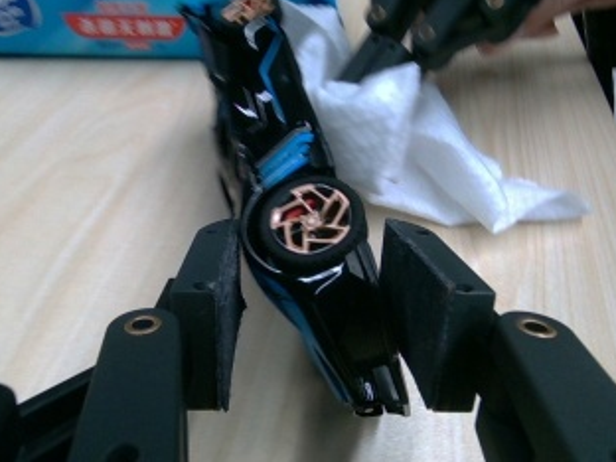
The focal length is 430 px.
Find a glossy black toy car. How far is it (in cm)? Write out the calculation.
Location: (299, 210)
Edges: (240, 226), (353, 191)
Apparent size = sqrt((353 - 240)**2 + (226 - 191)**2) = 118 px
True size ~ 2.5 cm
Depth = focal length * true size / apparent size = 430 * 2.5 / 118 = 9.1 cm
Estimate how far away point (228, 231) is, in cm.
9.4
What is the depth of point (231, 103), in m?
0.118
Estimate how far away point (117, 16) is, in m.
0.220
